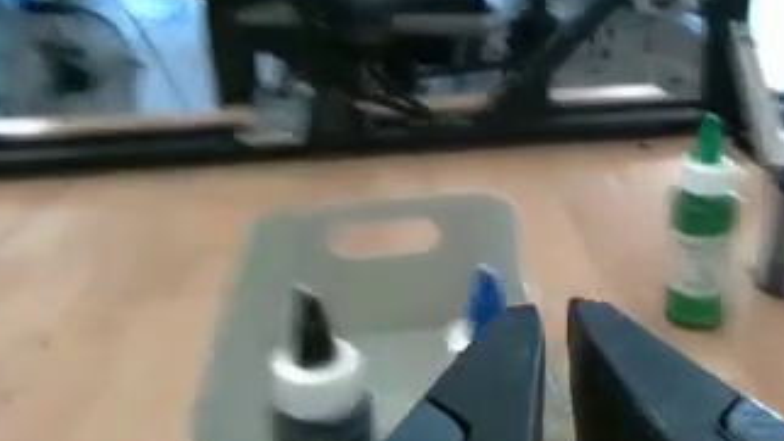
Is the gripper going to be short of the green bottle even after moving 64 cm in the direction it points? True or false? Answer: false
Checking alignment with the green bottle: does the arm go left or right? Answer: Right, no doubt.
